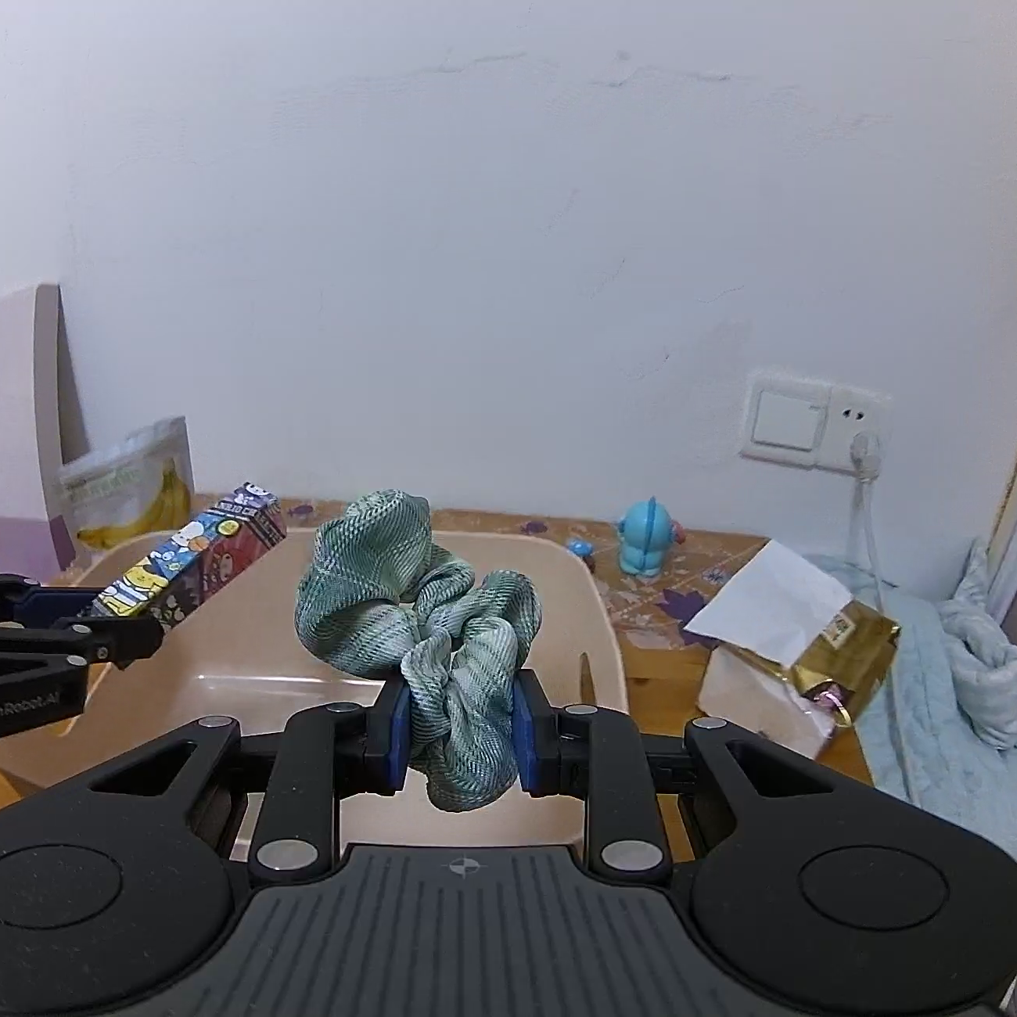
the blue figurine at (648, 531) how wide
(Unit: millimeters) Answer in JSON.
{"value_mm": 49}
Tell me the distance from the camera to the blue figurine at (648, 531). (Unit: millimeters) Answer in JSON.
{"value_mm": 485}
